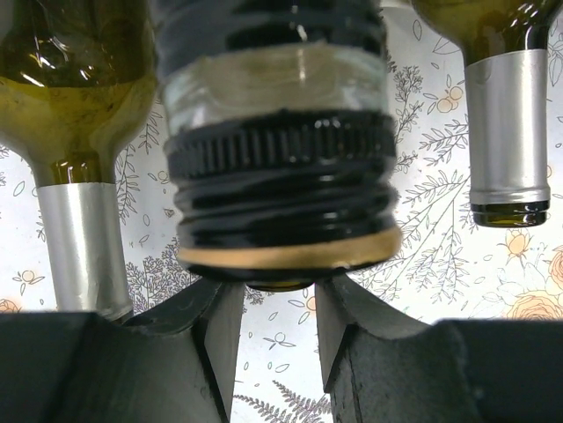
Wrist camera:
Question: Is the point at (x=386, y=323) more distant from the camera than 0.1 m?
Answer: No.

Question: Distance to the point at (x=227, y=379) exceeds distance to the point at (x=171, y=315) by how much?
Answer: Depth difference is 0.03 m.

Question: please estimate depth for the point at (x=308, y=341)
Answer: Roughly 0.22 m from the viewpoint.

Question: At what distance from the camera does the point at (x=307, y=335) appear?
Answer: That's 0.22 m.

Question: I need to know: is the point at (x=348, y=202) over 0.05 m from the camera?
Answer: Yes.

